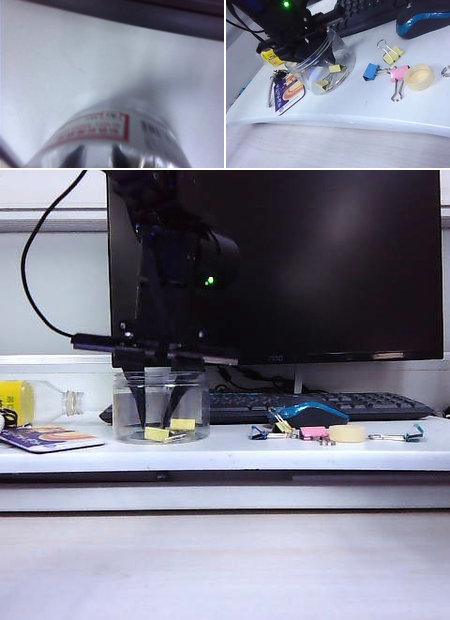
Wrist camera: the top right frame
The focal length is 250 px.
(1) Estimate, in the real 3D scene, the distance from the surface at (x=408, y=5) to the surface at (x=432, y=110). Measure in mm. A rough figure will do.
Solution: 166 mm
(2) What's the front-to-back distance from the surface at (x=432, y=110) to the surface at (x=408, y=5), relative to the camera? Measure in mm. A rough figure will do.
Solution: 95 mm
(3) For this photo, is the surface at (x=380, y=30) or the surface at (x=242, y=128) closer to the camera?
Solution: the surface at (x=380, y=30)
(4) Depth of the surface at (x=413, y=58) from the viewer? Measure in mm. A rough figure will do.
Solution: 320 mm
